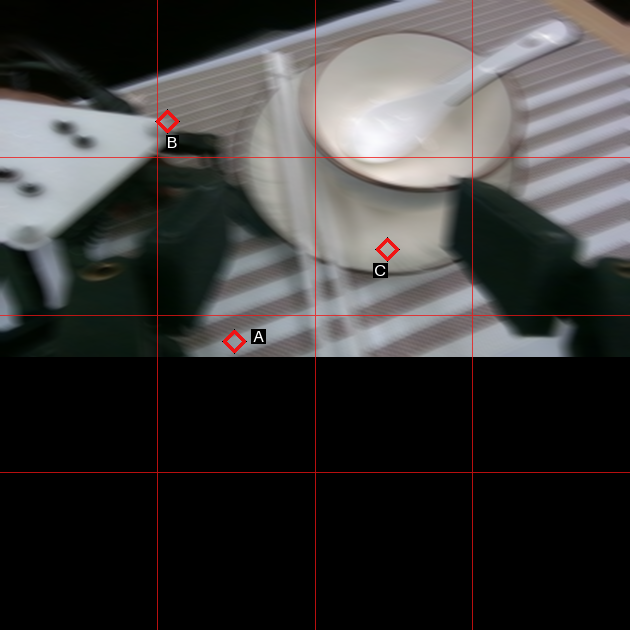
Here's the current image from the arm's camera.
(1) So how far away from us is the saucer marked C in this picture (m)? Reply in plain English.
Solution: Close to 0.194 m.
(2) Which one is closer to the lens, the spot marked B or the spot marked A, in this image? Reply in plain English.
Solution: That's the spot marked A.
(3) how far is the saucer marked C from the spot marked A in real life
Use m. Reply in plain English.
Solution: Around 0.104 m.
